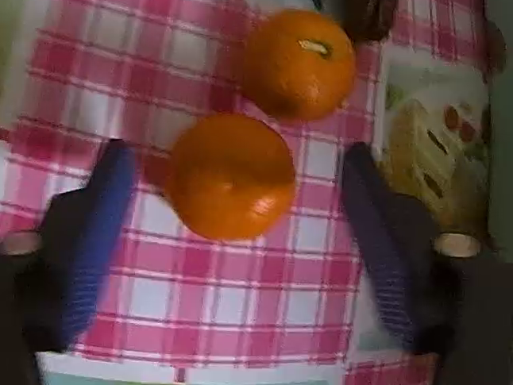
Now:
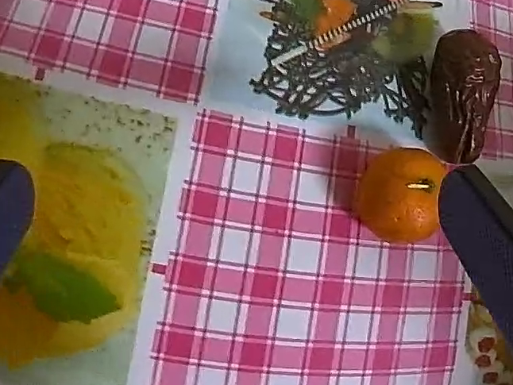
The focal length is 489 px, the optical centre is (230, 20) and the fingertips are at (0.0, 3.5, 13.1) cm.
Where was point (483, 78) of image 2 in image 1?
out of view
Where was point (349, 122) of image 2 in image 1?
out of view
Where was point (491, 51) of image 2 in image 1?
out of view
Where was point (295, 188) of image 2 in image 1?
[168, 49]
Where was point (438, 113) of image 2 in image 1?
out of view
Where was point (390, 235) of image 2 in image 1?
[279, 110]
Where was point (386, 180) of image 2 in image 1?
[274, 39]
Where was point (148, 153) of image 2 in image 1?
out of view
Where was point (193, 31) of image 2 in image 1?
out of view
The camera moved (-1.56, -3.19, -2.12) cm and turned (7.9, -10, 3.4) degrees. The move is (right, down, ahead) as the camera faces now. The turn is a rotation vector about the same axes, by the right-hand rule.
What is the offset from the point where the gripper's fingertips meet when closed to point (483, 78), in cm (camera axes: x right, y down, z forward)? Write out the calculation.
In image 1: out of view, so can't triangulate
Depth by eye ≈ 17.5 cm
Right of the camera ≈ 10.0 cm
Down from the camera ≈ 2.3 cm
Offset = (right, down, depth) − fingertips = (10.0, 2.3, 17.5) − (0.0, 3.5, 13.1) = (10.0, -1.2, 4.4) cm
If I closed now, would that point be between the fingertips? no
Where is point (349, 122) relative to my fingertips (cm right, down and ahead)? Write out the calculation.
In image 1: out of view, so can't triangulate
Depth by eye ≈ 18.9 cm
Right of the camera ≈ 4.7 cm
Down from the camera ≈ 4.1 cm
Offset = (right, down, depth) − fingertips = (4.7, 4.1, 18.9) − (0.0, 3.5, 13.1) = (4.7, 0.6, 5.8) cm
If I closed now, would that point be between the fingertips? no
